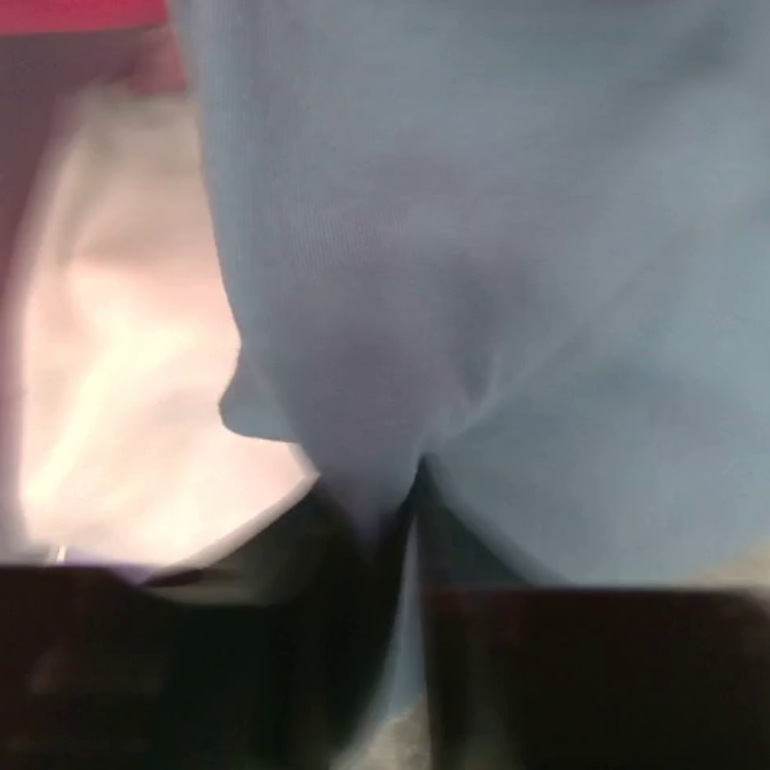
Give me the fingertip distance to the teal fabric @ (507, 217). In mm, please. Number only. 108
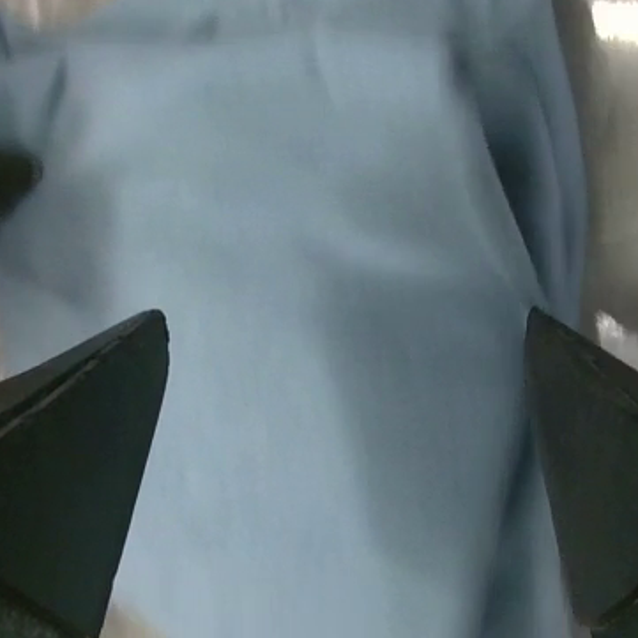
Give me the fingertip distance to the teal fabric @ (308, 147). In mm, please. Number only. 51
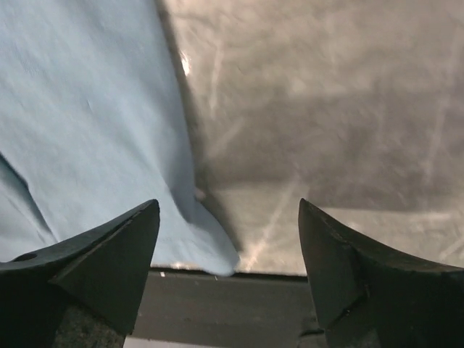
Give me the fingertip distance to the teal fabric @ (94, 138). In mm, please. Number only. 80
